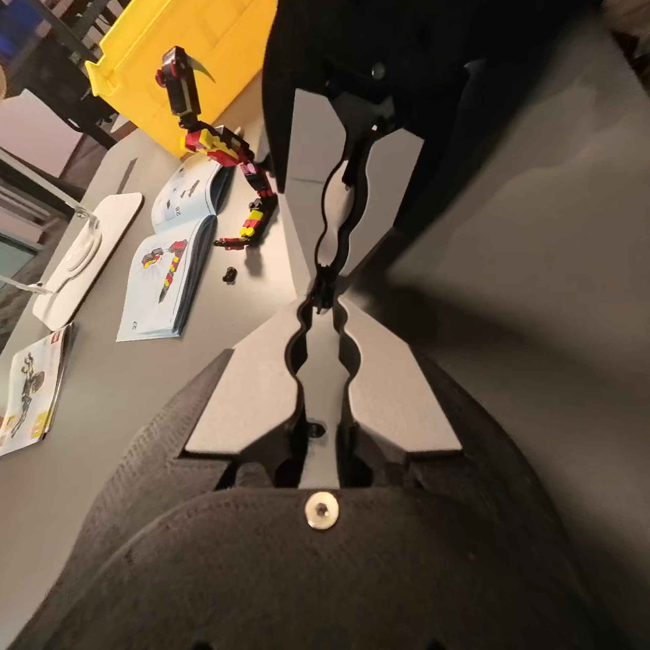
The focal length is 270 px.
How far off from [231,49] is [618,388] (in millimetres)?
489

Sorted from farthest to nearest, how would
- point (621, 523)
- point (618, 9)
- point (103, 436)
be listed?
point (103, 436) > point (618, 9) > point (621, 523)

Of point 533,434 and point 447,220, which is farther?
point 447,220

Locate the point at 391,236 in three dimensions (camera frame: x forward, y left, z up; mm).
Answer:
(178, -44, 58)

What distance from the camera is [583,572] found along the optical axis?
0.302ft

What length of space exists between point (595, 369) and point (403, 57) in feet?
0.49

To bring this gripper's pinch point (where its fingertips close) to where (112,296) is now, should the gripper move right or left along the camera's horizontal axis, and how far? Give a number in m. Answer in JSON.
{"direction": "left", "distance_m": 0.258}

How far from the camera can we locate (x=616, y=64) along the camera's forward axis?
0.15 m

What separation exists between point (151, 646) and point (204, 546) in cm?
1.1

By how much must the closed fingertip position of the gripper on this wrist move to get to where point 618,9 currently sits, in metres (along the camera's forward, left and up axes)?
(0.016, -0.180, 0.179)

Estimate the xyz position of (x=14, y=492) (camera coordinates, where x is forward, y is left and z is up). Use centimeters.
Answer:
(26.8, 30.5, -16.4)

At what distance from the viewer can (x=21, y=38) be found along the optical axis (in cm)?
142.6

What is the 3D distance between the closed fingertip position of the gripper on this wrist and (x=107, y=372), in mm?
256

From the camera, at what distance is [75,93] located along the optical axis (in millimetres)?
1999

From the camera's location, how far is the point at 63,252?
480 millimetres

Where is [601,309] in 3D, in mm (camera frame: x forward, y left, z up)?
(116, -118, 7)

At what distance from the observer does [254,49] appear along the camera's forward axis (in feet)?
1.14

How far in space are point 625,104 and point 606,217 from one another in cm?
7.1

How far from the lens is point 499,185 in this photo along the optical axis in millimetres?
157

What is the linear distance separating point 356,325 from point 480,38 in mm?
222

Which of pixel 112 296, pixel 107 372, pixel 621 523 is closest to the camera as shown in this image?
pixel 621 523

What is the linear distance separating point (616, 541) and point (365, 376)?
0.10 meters

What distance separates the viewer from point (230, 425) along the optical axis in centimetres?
7.0

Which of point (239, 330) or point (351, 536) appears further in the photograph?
point (239, 330)

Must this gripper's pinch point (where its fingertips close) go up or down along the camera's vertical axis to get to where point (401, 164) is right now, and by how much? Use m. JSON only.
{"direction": "up", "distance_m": 0.064}

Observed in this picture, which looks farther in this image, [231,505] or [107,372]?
[107,372]

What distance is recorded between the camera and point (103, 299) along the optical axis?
1.108 feet
